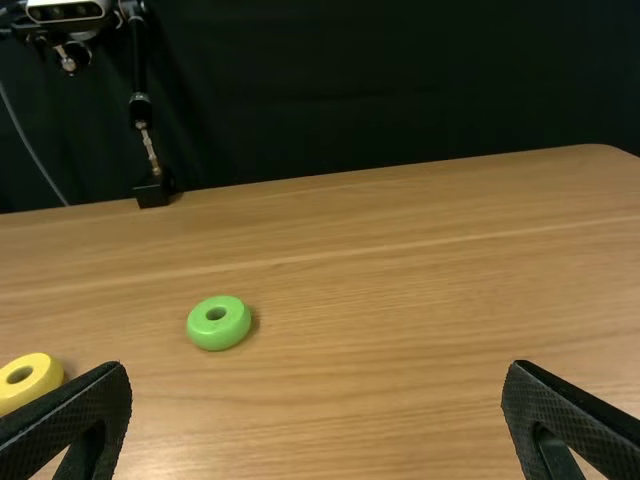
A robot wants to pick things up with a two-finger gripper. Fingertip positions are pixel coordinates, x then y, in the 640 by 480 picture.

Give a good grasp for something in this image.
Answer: [[178, 344], [262, 313]]

